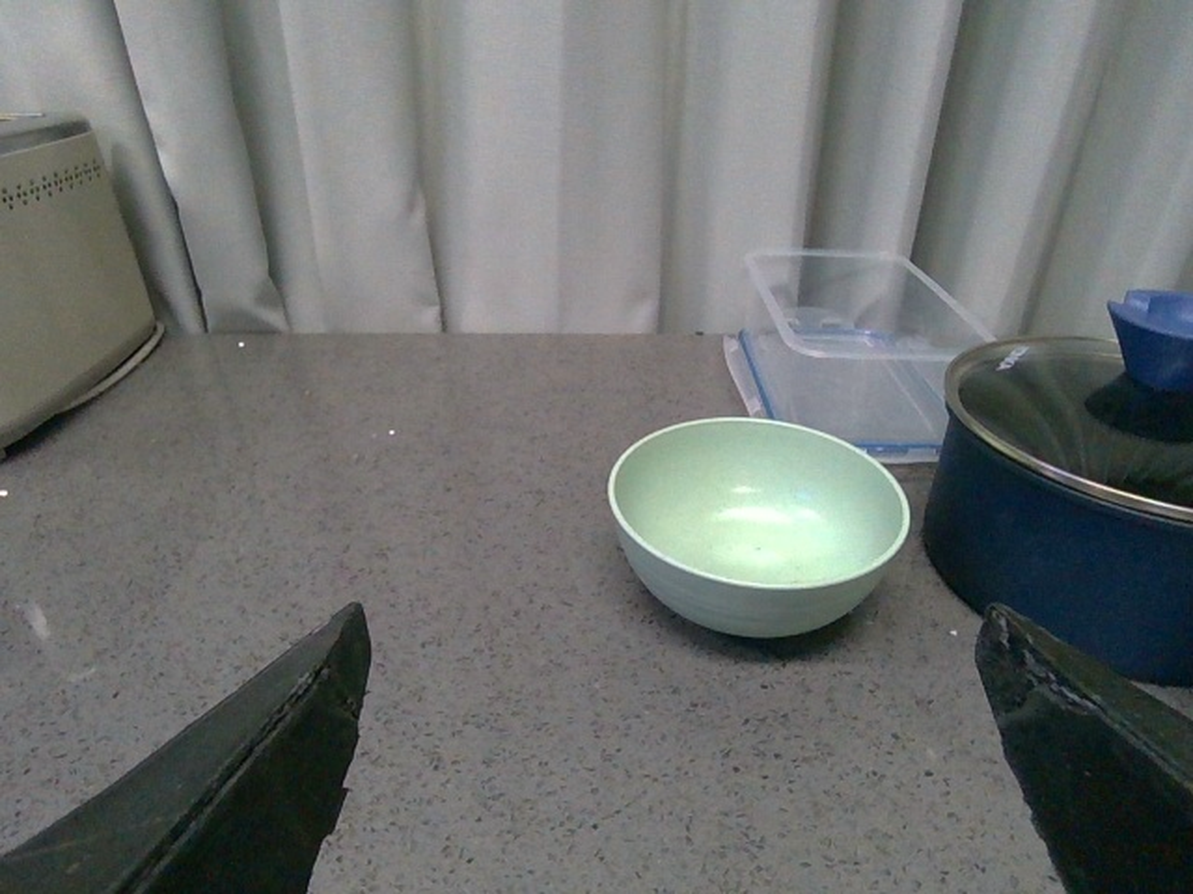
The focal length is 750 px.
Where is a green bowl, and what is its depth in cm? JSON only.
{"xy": [759, 526], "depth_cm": 40.0}
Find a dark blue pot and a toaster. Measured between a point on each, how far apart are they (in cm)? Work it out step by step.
Dark blue pot: pixel (1100, 572), depth ≈ 30.4 cm
Toaster: pixel (77, 315), depth ≈ 54.4 cm
Difference in the image plane ≈ 61.2 cm
Depth difference = 54.4 - 30.4 = 24.0 cm
Total distance = √(difference in the image plane² + depth difference²) = √(61.2² + 24.0²) = 65.7 cm
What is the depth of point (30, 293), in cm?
49.7
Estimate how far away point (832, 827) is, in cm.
26.5
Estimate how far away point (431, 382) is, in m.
0.598
